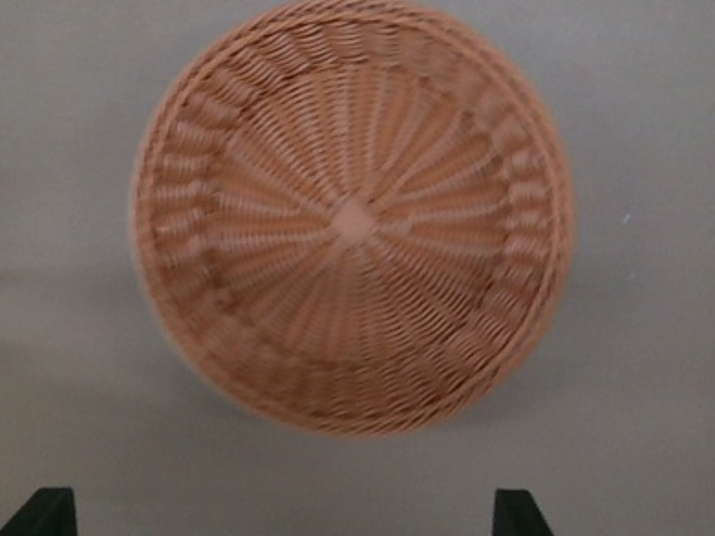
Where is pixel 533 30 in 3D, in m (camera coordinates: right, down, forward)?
(0.121, -0.163, 0.490)

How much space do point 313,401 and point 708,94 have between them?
0.348 metres

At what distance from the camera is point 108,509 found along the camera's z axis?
58.1 centimetres

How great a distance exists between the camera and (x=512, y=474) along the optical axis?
553mm

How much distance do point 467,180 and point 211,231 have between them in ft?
0.619

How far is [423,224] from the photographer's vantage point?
1.672ft

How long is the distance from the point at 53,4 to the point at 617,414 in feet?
1.687

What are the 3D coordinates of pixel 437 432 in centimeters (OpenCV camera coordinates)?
(6.2, 12.8, 55.0)

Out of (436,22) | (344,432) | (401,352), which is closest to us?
(436,22)

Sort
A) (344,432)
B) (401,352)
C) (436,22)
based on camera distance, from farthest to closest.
(401,352) > (344,432) > (436,22)

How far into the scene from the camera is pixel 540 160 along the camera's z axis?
0.458 meters

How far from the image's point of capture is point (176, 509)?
1.894 feet

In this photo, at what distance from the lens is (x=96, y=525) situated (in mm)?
585

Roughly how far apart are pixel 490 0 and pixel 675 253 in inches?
8.73

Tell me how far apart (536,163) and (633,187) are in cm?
9.1

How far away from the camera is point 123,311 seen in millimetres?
548

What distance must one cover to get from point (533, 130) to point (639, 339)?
0.186 meters

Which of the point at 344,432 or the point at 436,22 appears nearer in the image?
the point at 436,22

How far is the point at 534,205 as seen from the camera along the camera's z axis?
47.7 cm

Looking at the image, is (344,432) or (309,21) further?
(344,432)

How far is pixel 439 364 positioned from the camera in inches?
20.02

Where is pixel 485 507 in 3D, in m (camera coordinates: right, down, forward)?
(0.101, 0.189, 0.560)
